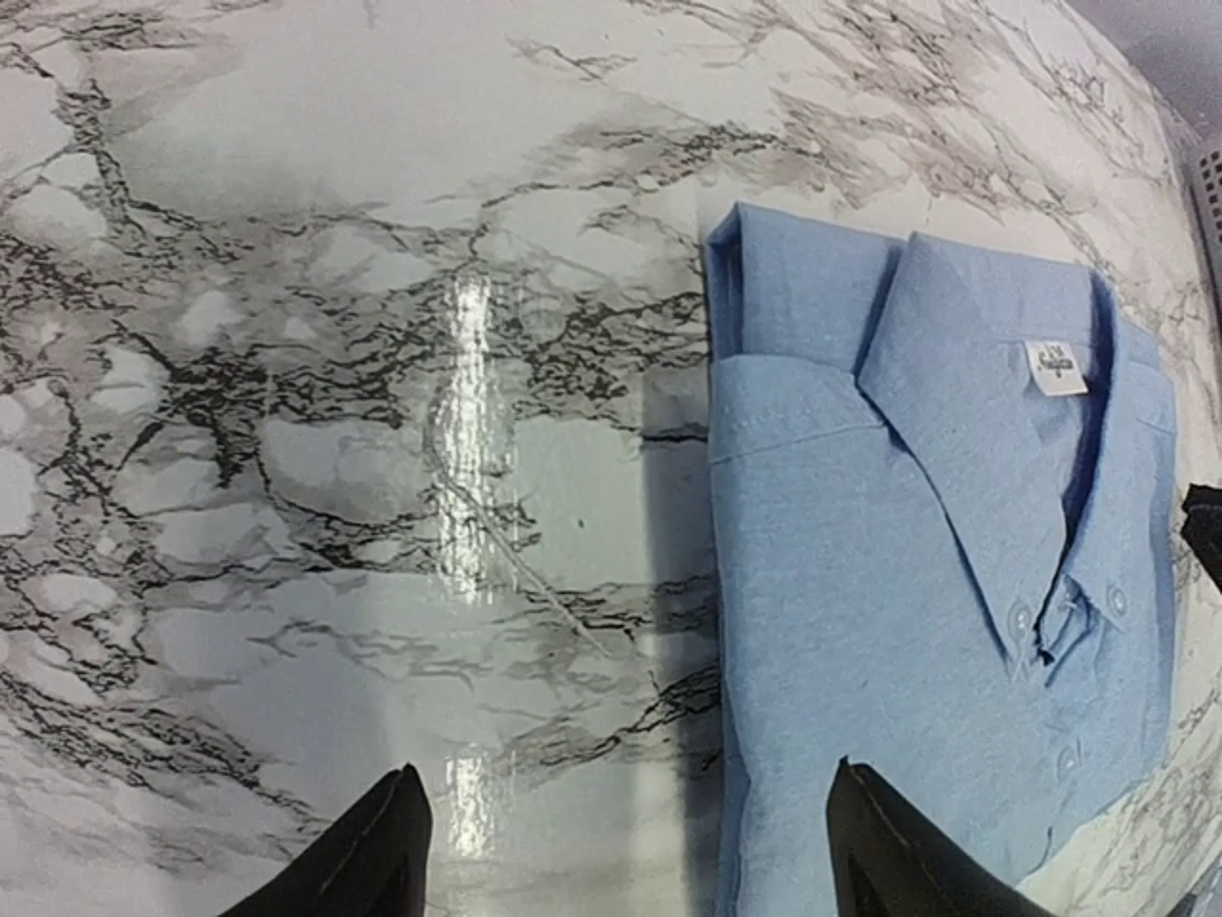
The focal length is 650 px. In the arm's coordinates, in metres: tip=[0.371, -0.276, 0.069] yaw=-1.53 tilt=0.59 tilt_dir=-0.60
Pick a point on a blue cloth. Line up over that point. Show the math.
Blue cloth: pixel (944, 535)
Where the gripper would land: (537, 700)
Error right in the picture ≈ 0.101 m
Error up in the picture ≈ 0.036 m
Picture right, in the arm's axes = (cos(yaw), sin(yaw)) = (cos(-1.53), sin(-1.53)) = (0.041, -0.999)
Picture up, in the arm's axes = (-sin(yaw), cos(yaw)) = (0.999, 0.041)
Move = error right × picture right + error up × picture up = 0.101 × (0.041, -0.999) + 0.036 × (0.999, 0.041) = (0.040, -0.099) m
Target = tip + move = (0.371, -0.276) + (0.040, -0.099) = (0.411, -0.375) m
Distance to move = √(0.040² + (-0.099)²) = 0.107 m
Lined up to begin with (within 0.02 m)? 0.107 ≥ 0.02, so no
